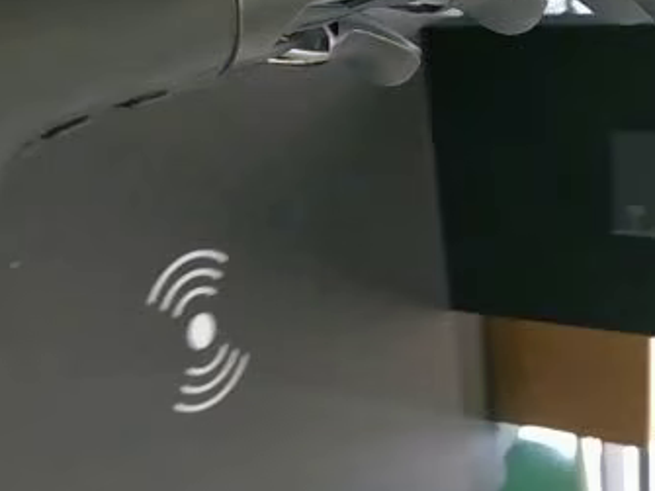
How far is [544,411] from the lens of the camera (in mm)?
505

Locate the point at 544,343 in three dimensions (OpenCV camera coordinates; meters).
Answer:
(0.127, 0.057, 0.481)

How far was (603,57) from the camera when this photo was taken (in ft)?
1.107

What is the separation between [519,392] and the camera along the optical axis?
1.643ft

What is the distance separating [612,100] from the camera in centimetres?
34.0

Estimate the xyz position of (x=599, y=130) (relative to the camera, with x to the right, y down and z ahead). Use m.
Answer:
(0.116, -0.050, 0.349)

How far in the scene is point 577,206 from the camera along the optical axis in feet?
1.209

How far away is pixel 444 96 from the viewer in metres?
0.392

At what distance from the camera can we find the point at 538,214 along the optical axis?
0.383 meters

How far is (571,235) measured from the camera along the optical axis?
376 mm

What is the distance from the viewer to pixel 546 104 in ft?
1.184

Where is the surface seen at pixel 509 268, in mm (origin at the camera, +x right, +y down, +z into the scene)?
(89, 11, 404)
